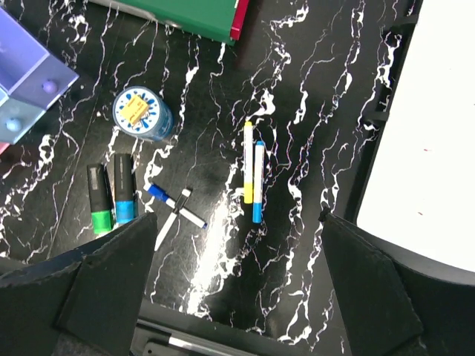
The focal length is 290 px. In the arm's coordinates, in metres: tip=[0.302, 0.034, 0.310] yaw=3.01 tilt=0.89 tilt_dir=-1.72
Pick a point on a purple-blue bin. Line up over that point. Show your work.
Purple-blue bin: pixel (35, 78)
Spot straight below the gripper: (238, 197)
Error right in the picture ≈ -0.265 m
Error up in the picture ≈ 0.163 m
Picture right, in the arm's axes = (cos(yaw), sin(yaw)) = (cos(3.01), sin(3.01)) = (-0.991, 0.131)
Picture up, in the arm's axes = (-sin(yaw), cos(yaw)) = (-0.131, -0.991)
Move = error right × picture right + error up × picture up = -0.265 × (-0.991, 0.131) + 0.163 × (-0.131, -0.991) = (0.241, -0.196) m
New position = tip + move = (0.302, 0.034) + (0.241, -0.196) = (0.543, -0.162) m
Length of the move = √(0.241² + (-0.196)²) = 0.311 m
Lined up before moving (within 0.02 m)? 0.311 ≥ 0.02, so no
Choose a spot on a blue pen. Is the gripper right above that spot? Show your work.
Blue pen: pixel (154, 189)
Spot straight below the gripper: (238, 197)
Error right in the picture ≈ -0.126 m
Error up in the picture ≈ 0.014 m
Picture right, in the arm's axes = (cos(yaw), sin(yaw)) = (cos(3.01), sin(3.01)) = (-0.991, 0.131)
Picture up, in the arm's axes = (-sin(yaw), cos(yaw)) = (-0.131, -0.991)
Move = error right × picture right + error up × picture up = -0.126 × (-0.991, 0.131) + 0.014 × (-0.131, -0.991) = (0.123, -0.030) m
New position = tip + move = (0.302, 0.034) + (0.123, -0.030) = (0.425, 0.004) m
Length of the move = √(0.123² + (-0.030)²) = 0.127 m
Lined up (within 0.02 m)? 0.127 ≥ 0.02, so no
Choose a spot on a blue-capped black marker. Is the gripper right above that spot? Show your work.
Blue-capped black marker: pixel (122, 159)
Spot straight below the gripper: (238, 197)
Error right in the picture ≈ -0.174 m
Error up in the picture ≈ 0.060 m
Picture right, in the arm's axes = (cos(yaw), sin(yaw)) = (cos(3.01), sin(3.01)) = (-0.991, 0.131)
Picture up, in the arm's axes = (-sin(yaw), cos(yaw)) = (-0.131, -0.991)
Move = error right × picture right + error up × picture up = -0.174 × (-0.991, 0.131) + 0.060 × (-0.131, -0.991) = (0.165, -0.082) m
New position = tip + move = (0.302, 0.034) + (0.165, -0.082) = (0.467, -0.048) m
Length of the move = √(0.165² + (-0.082)²) = 0.184 m
Lined up (within 0.02 m)? 0.184 ≥ 0.02, so no
